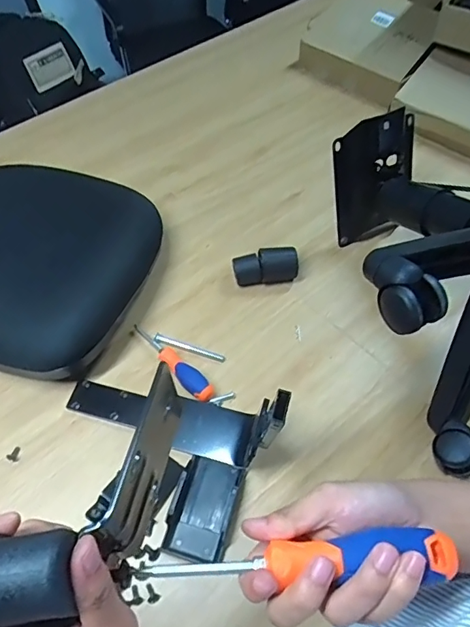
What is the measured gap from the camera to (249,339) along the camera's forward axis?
31.33 inches

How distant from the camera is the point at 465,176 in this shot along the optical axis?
41.36 inches

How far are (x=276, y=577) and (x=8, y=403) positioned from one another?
60.7cm

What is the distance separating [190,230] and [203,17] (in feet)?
6.01

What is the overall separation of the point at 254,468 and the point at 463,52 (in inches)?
39.04

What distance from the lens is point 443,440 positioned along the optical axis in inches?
25.35

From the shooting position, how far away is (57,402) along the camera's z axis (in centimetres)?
73.0

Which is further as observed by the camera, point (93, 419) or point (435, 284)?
point (93, 419)

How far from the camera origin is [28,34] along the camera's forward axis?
4.138ft

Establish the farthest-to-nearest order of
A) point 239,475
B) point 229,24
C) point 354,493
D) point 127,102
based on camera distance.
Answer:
1. point 229,24
2. point 127,102
3. point 239,475
4. point 354,493

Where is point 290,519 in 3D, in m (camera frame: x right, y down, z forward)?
(0.033, 0.122, 0.280)

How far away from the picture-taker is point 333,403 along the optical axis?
71.6 cm

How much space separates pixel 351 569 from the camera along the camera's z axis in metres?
0.26

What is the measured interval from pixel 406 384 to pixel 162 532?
409 mm

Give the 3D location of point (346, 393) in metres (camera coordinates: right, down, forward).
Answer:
(0.171, 0.121, 0.725)

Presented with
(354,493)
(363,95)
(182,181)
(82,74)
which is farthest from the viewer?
(82,74)

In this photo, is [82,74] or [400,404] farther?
[82,74]

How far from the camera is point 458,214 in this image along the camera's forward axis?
0.68 m

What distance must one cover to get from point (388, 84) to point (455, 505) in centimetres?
106.2

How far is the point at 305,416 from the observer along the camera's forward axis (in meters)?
0.70

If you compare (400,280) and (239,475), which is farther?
(239,475)

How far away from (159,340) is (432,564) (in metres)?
0.57

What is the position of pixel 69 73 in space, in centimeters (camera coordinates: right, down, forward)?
(-46.5, -67.4, 133.5)
